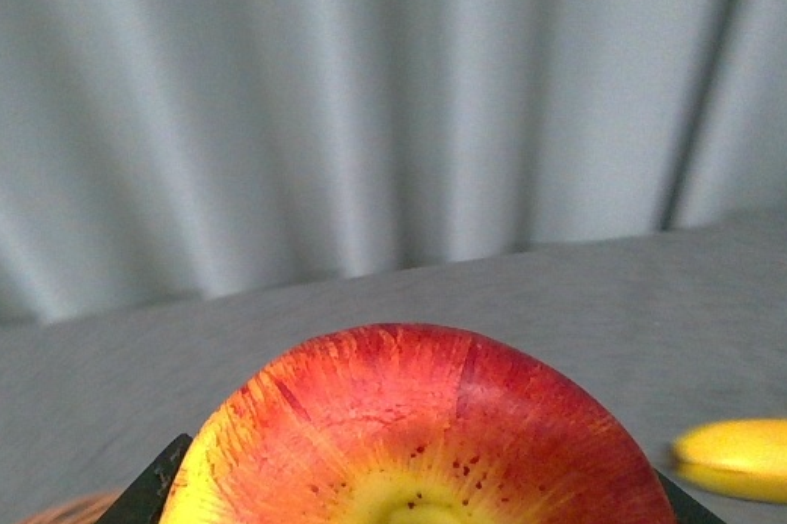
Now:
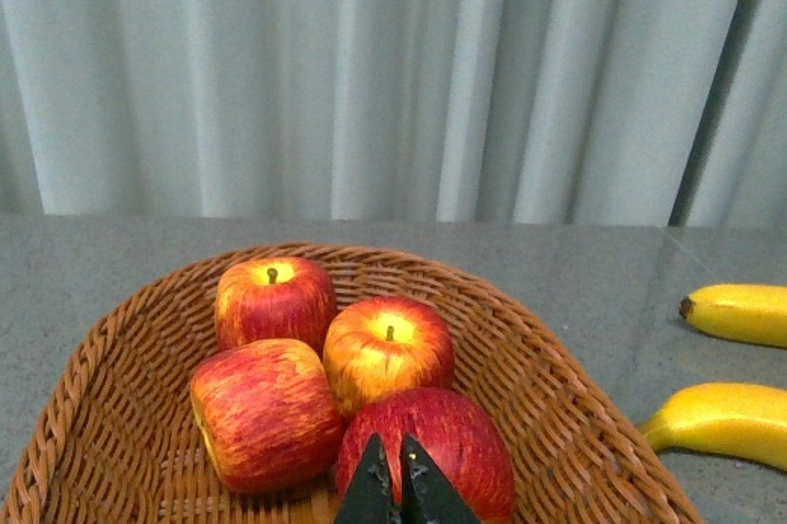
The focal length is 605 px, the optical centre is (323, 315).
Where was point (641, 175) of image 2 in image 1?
[611, 179]
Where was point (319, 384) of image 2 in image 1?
out of view
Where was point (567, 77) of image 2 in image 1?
[489, 73]
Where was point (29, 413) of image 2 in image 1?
out of view
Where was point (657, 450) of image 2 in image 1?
out of view
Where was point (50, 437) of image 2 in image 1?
out of view
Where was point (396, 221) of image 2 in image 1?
[296, 282]
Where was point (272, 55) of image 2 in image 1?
[72, 105]
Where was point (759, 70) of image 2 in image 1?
[772, 21]
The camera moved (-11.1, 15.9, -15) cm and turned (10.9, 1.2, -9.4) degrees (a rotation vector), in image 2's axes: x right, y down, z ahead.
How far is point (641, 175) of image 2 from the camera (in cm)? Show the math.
Same point in image 1: (611, 179)
Lens distortion: small
With the camera's turn undone = (611, 179) rotated by (-10.9, -1.2, 9.4) degrees = (600, 343)
Parallax in y = 343 − 175 = 168 px
Pixels from centre = 343 − 315 = 28 px
Depth = (focal length × move down − pixels from centre × move ahead) / parallax = (605 × 15.9 − 28 × (-15)) / 168 = (9619.5 − (-420)) / 168 = 10039.5 / 168 = 59.8 cm
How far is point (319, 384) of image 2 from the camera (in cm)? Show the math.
Same point in image 1: out of view, so can't triangulate
Depth ≈ 26.2 cm
